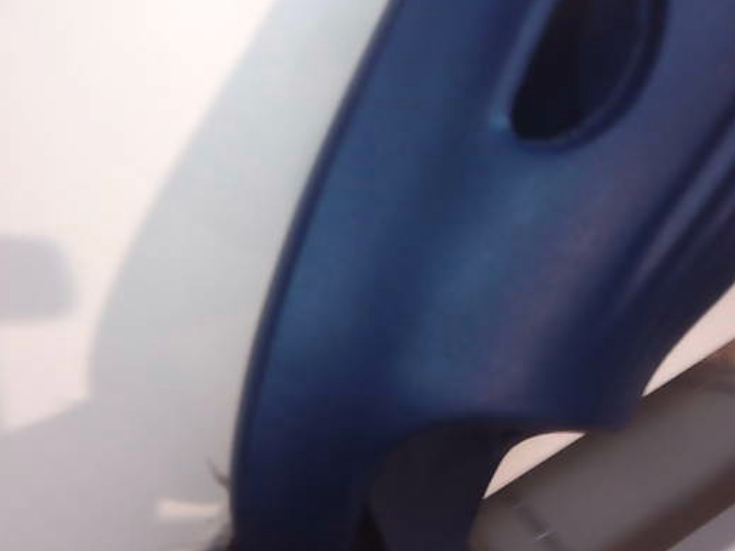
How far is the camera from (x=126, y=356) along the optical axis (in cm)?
21.3

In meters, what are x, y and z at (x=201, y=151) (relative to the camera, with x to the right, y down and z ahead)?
(-0.055, -0.041, 0.212)

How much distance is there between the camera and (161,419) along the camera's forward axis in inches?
8.48

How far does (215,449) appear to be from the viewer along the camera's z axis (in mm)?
219

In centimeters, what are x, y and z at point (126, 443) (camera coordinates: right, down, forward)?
(-7.9, 5.5, 21.4)

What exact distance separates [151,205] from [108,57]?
49 millimetres

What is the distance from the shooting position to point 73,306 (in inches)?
8.24

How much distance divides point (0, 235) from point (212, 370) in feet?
0.26

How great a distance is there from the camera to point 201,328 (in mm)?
216

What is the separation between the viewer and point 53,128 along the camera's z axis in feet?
0.67

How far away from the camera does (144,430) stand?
215 mm

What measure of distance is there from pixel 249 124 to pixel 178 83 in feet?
0.09

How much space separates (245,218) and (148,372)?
60 mm

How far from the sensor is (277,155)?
0.702 ft

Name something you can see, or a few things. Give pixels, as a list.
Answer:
- slipper (466, 245)
